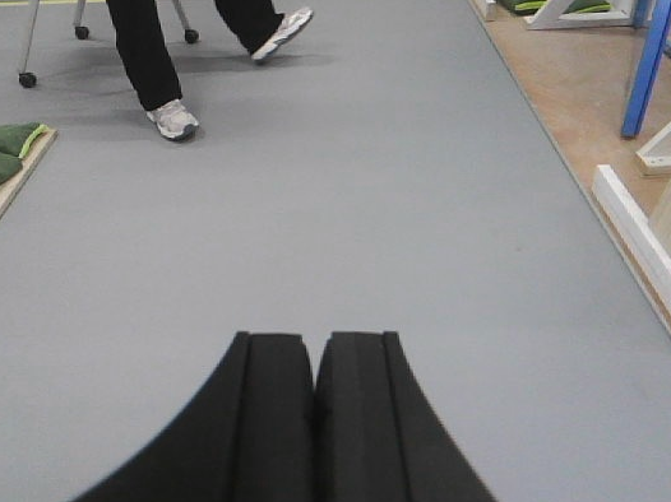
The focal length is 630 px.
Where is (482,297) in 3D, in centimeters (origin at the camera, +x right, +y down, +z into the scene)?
(31.7, 10.0, 138.7)

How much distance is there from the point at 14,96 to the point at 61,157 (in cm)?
57.9

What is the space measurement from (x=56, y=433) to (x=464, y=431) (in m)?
0.73

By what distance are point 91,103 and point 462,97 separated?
4.268ft

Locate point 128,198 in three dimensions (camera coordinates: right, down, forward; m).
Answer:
(-0.574, -0.147, 1.738)

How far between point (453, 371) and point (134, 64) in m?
1.35

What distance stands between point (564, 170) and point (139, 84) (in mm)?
1292

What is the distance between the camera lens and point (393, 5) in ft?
9.48

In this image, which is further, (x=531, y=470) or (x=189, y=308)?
(x=189, y=308)

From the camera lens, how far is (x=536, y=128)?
195.5cm

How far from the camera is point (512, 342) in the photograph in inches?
50.66

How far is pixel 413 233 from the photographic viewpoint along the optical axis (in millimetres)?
1571

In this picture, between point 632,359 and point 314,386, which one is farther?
point 632,359

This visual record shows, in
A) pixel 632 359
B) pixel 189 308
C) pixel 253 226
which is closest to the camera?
pixel 632 359

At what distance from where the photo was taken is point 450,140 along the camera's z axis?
1917 mm

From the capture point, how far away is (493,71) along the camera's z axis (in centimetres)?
227.9

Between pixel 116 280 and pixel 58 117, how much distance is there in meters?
0.96

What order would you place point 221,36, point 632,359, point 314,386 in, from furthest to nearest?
point 221,36 > point 632,359 > point 314,386

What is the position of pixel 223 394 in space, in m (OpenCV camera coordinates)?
(-0.021, 0.026, 0.118)

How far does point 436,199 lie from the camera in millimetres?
1682

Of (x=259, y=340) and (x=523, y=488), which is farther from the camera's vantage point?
(x=523, y=488)

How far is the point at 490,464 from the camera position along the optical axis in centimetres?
107.9

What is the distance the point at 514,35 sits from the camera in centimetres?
252.3
